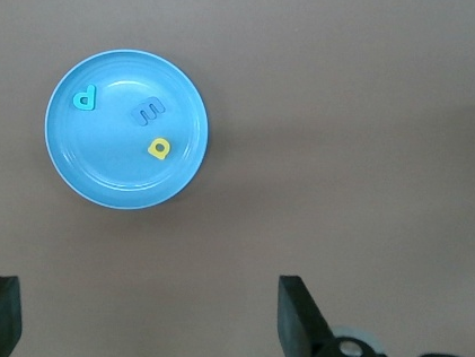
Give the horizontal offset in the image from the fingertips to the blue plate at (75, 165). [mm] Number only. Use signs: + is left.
120

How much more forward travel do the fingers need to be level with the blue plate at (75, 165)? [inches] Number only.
15.1

